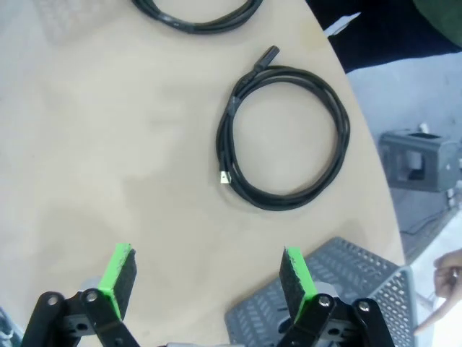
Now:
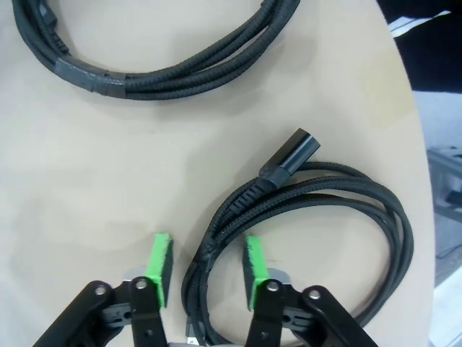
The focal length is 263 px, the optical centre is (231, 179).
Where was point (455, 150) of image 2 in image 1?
[408, 131]
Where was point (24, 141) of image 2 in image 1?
[123, 56]
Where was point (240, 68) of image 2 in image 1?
[242, 22]
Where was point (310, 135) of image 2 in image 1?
[273, 46]
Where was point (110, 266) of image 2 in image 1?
[172, 126]
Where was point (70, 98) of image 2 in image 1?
[157, 35]
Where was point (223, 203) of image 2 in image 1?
[238, 81]
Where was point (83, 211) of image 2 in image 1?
[159, 92]
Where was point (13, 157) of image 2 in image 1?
[112, 66]
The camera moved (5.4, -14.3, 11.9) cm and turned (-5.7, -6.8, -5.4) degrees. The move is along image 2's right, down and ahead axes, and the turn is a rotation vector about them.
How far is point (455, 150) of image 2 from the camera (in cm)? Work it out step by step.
In image 1: (408, 131)
Lens distortion: too large to triangulate
Depth ≈ 101.7 cm
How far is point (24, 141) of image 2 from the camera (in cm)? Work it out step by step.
In image 1: (123, 56)
Lens distortion: too large to triangulate
Depth ≈ 12.5 cm
